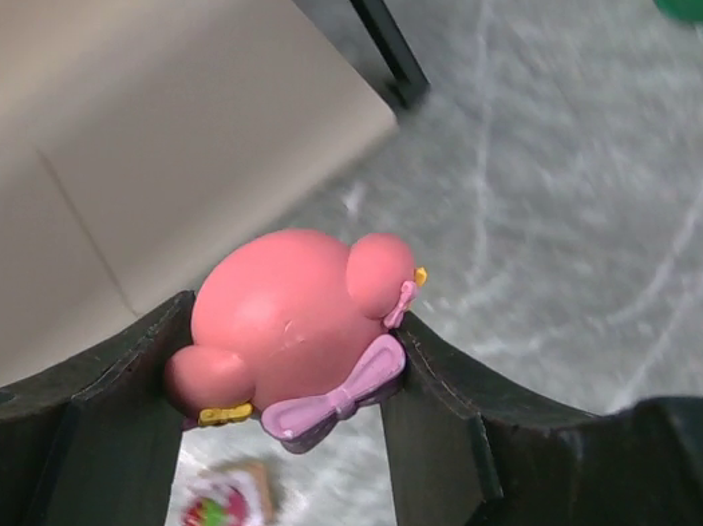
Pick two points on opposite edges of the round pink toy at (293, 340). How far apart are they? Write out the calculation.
Actual size ≈ 4.6 cm
Endpoints: (265, 430), (327, 235)
Size in pixels = sqrt((327 - 265)^2 + (430 - 235)^2) = 205 px
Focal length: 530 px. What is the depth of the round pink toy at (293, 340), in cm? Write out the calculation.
Distance = focal length * actual size / size in pixels = 530 * 4.6 / 205 = 11.9 cm
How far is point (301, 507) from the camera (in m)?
0.34
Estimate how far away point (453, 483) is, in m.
0.07
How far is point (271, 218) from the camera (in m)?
0.38
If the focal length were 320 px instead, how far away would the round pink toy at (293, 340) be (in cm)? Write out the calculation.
Distance = focal length * actual size / size in pixels = 320 * 4.6 / 205 = 7.2 cm
